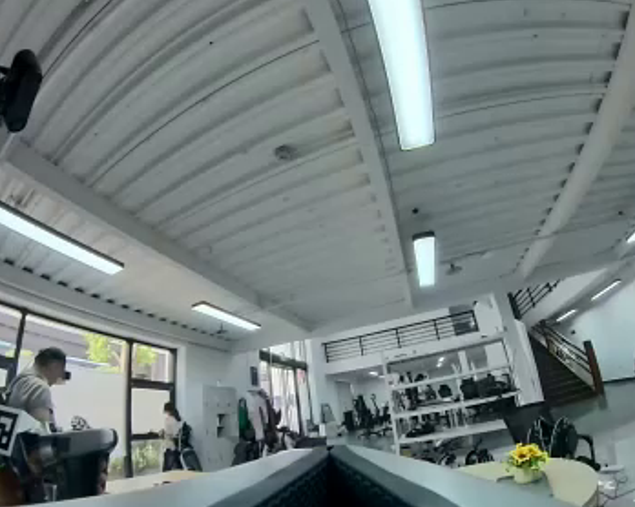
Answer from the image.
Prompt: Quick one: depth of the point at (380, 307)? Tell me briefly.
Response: Close to 476cm.

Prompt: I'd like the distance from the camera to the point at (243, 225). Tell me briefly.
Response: 251cm from the camera.

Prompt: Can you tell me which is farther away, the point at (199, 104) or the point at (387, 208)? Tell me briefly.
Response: The point at (387, 208) is further away.

